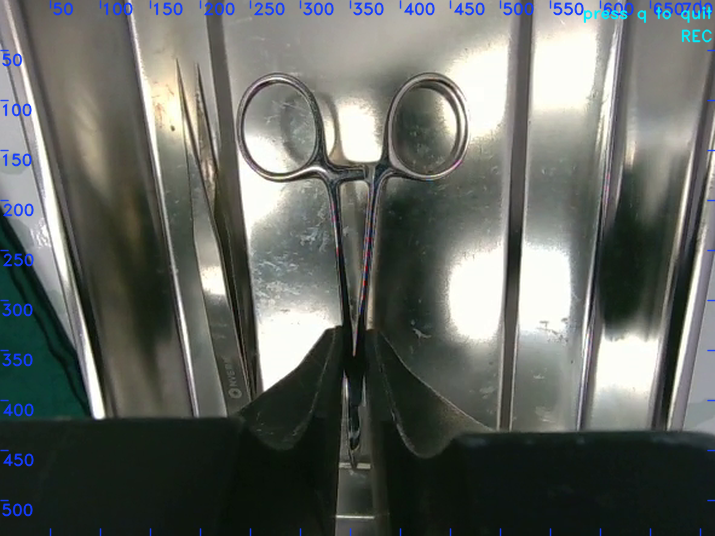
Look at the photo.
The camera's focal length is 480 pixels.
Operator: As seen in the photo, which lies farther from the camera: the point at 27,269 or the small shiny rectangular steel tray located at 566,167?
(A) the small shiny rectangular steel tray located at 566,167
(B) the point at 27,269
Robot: (B) the point at 27,269
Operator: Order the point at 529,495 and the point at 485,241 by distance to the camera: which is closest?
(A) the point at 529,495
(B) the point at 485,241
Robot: (A) the point at 529,495
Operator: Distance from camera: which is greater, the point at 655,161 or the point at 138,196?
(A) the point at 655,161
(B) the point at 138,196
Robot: (B) the point at 138,196
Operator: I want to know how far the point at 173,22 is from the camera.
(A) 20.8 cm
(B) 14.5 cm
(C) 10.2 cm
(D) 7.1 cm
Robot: (B) 14.5 cm
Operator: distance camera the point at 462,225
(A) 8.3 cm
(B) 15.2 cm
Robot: (B) 15.2 cm
